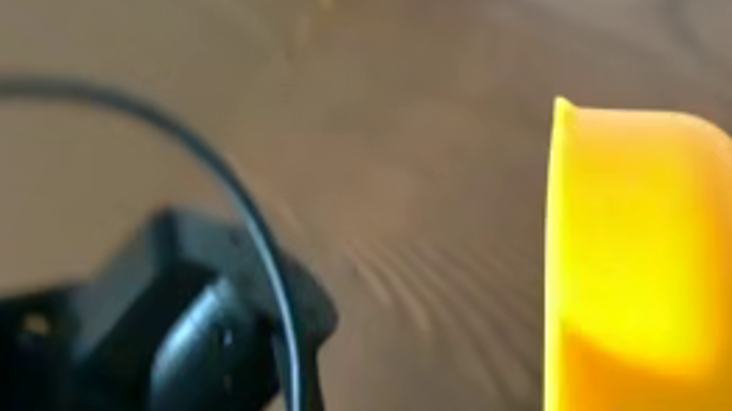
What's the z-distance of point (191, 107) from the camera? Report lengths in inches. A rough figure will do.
38
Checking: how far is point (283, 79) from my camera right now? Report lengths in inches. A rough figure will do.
38
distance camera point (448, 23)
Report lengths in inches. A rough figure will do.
29
